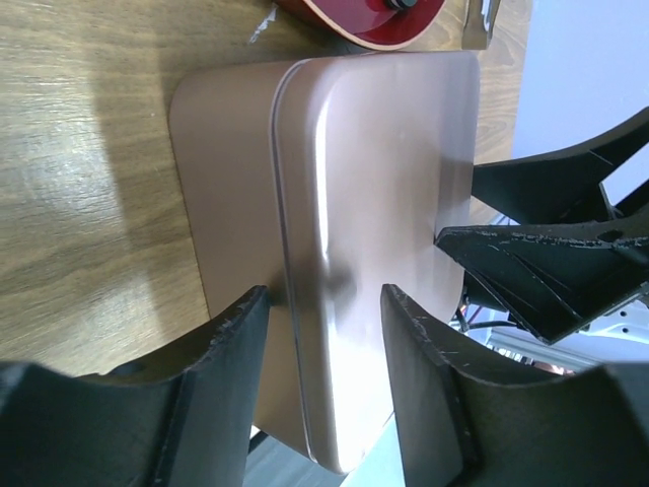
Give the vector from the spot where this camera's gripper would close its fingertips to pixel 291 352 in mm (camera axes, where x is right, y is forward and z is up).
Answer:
(-12, 6, -24)

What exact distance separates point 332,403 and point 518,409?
0.12 metres

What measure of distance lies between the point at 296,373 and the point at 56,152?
114mm

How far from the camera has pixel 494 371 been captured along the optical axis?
67 mm

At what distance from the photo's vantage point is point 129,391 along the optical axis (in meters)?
0.05

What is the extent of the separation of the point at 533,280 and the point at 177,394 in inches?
7.35

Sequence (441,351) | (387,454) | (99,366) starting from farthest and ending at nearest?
(387,454) > (99,366) > (441,351)

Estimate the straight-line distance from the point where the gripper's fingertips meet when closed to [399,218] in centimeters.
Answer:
5.3

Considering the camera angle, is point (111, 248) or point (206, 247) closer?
point (111, 248)

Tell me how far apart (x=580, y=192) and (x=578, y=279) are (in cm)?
9.6

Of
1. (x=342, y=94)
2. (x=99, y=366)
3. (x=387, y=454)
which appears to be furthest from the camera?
(x=387, y=454)

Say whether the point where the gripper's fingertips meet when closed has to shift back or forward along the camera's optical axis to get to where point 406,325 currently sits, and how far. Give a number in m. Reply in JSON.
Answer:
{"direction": "back", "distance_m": 0.048}

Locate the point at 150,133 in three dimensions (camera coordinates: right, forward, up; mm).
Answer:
(-65, 145, 42)

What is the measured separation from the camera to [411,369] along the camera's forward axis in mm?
96

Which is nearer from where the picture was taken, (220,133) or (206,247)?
(220,133)

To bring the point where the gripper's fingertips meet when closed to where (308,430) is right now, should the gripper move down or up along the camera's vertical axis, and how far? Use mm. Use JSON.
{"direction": "down", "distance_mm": 62}

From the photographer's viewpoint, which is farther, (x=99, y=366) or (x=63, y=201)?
(x=99, y=366)

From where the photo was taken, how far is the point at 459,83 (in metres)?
0.21

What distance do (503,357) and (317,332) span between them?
7.6 cm

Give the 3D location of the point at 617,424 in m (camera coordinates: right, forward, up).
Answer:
(0.024, 0.033, -0.015)

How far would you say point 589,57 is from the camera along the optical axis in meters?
0.65

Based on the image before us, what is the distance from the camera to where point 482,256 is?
207mm

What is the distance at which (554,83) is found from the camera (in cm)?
68.2

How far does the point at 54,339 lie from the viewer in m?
0.13

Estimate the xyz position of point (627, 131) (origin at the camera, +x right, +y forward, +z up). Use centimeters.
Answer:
(17.5, 22.9, 6.7)

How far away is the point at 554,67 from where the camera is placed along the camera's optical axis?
675 mm
